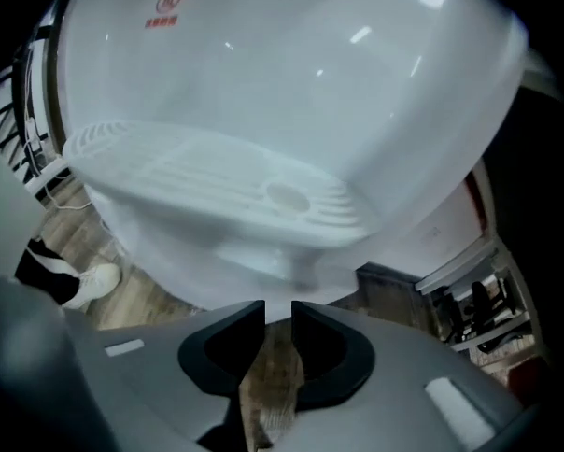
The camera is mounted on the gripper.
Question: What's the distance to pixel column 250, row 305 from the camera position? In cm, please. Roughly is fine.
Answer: 10 cm

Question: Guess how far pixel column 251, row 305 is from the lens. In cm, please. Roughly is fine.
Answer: 10 cm

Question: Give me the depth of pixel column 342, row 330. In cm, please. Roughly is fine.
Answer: 6 cm

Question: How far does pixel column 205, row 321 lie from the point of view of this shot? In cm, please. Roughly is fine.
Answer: 7 cm

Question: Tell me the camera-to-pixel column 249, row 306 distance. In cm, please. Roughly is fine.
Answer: 9 cm

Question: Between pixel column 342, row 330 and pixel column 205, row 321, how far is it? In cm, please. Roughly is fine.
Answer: 7 cm

